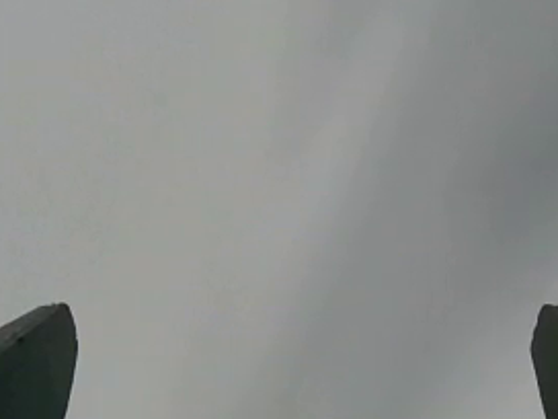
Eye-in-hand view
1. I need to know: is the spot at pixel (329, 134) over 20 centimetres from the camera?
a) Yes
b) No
a
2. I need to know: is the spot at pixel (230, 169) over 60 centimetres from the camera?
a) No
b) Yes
a
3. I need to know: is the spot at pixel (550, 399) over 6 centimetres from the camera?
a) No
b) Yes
b
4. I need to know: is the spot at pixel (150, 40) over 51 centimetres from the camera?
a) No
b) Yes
a
